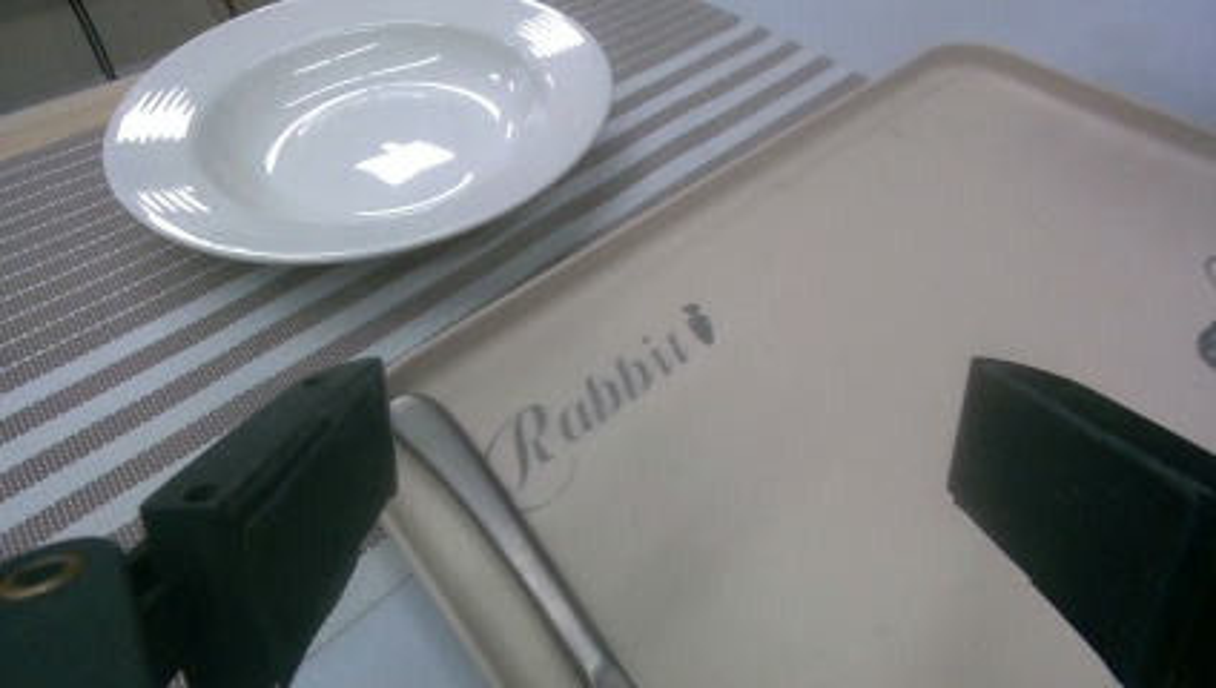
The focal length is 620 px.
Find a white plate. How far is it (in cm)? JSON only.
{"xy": [348, 124], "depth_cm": 30.3}
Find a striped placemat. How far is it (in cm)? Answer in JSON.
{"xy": [159, 336], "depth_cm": 23.0}
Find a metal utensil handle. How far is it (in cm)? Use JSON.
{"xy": [428, 431], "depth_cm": 20.3}
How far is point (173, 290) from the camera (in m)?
0.244
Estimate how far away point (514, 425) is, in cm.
20.5
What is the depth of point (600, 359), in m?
0.221
